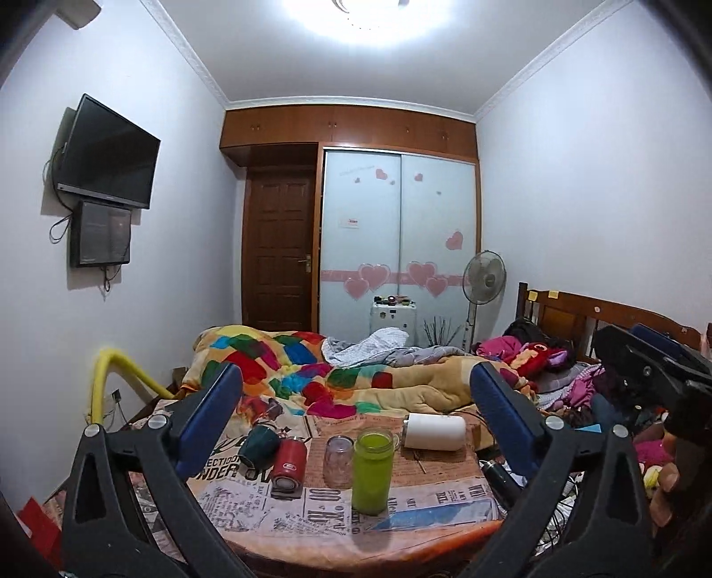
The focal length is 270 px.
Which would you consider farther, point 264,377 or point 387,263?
point 387,263

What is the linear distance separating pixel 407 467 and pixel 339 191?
88.00 inches

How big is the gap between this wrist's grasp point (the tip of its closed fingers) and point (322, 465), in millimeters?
488

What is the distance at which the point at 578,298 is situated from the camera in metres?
1.12

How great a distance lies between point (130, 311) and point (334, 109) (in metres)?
2.34

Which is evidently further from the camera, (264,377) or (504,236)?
(504,236)

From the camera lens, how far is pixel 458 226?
2395 mm

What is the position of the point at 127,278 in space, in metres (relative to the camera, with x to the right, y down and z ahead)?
(-1.266, -0.048, 1.127)

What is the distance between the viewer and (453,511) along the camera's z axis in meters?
0.34

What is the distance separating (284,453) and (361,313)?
6.562 ft

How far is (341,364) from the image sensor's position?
3.811 ft

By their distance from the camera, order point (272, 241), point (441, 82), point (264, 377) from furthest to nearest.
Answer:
point (272, 241) > point (441, 82) > point (264, 377)

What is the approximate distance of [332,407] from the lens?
0.84m

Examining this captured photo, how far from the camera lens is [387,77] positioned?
1.76 metres

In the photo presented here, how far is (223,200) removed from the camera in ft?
8.07

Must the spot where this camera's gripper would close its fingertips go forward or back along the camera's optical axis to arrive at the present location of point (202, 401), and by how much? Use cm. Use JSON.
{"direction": "back", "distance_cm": 4.4}

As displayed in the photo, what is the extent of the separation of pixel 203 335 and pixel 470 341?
2035 millimetres

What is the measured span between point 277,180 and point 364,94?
137.3 centimetres

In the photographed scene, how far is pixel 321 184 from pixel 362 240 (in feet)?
2.04

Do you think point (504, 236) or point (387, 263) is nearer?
point (504, 236)

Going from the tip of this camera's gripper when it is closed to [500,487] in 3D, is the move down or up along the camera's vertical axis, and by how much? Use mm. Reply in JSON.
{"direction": "down", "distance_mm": 374}

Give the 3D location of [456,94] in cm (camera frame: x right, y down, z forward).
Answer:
(89.8, -172.2, 187.8)

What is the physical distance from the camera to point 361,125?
2.22 meters

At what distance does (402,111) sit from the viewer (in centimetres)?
221.9

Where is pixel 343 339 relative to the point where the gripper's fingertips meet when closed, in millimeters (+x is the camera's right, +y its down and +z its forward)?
(-116, 436, 2310)

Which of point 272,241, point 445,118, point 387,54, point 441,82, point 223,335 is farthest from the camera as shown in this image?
point 272,241

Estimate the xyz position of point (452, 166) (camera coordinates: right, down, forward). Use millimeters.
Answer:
(919, -1155, 2328)
